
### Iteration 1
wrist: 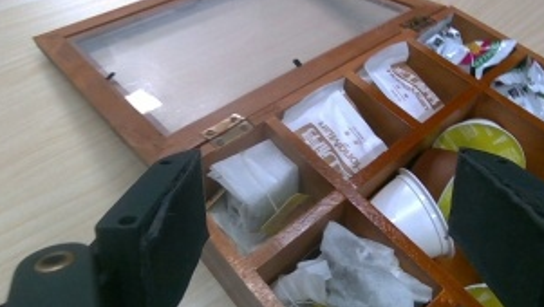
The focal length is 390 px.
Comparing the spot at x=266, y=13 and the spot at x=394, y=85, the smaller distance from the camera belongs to the spot at x=394, y=85.

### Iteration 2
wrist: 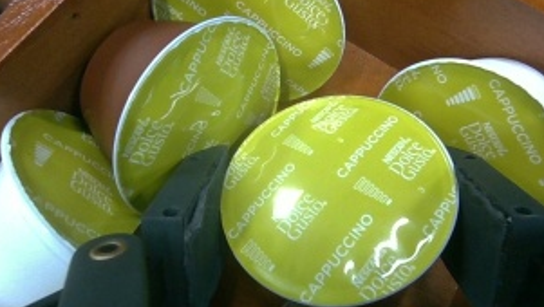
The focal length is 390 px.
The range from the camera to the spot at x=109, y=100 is 8.4 centimeters.
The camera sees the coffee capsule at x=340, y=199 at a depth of 7.4 centimeters.

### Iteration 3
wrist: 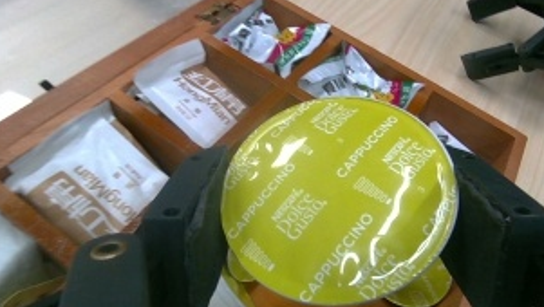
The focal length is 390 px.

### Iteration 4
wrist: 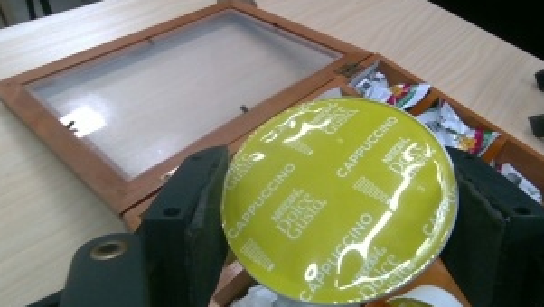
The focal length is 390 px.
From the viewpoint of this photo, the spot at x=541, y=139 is 38.6 centimeters away.
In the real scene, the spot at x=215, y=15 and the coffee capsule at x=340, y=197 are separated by 38.7 centimeters, point to point.

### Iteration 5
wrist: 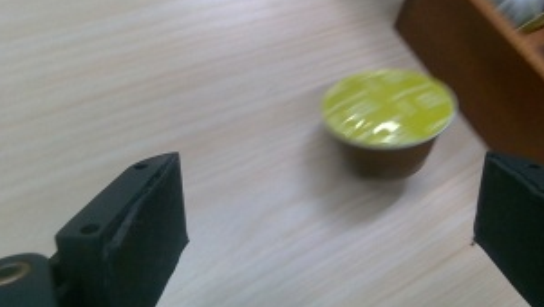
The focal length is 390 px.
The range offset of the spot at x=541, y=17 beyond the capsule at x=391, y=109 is 2.5 centimeters.
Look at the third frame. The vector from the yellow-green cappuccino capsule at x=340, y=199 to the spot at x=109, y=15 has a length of 26.2 centimeters.
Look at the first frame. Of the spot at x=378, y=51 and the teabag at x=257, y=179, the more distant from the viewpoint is the spot at x=378, y=51.
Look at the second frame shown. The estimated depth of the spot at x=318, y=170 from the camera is 7.7 centimeters.
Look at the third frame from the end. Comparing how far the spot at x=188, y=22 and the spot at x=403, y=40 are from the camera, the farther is the spot at x=403, y=40.
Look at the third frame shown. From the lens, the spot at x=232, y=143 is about 18.4 centimeters away.
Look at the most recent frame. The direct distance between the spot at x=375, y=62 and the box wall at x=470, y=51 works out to 5.1 centimeters.
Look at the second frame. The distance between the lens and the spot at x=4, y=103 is 8.1 centimeters.
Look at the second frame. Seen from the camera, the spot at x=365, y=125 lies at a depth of 7.9 centimeters.
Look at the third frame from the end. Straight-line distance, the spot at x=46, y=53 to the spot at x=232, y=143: 16.2 centimeters.
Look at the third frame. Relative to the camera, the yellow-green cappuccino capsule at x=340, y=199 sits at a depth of 8.4 centimeters.
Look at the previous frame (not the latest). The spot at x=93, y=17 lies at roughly 42.7 centimeters from the camera.
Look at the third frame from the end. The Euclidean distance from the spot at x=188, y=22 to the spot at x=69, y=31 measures 9.8 centimeters.
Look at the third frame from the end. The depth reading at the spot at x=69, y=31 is 27.5 centimeters.
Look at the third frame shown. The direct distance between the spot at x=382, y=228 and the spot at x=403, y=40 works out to 30.5 centimeters.
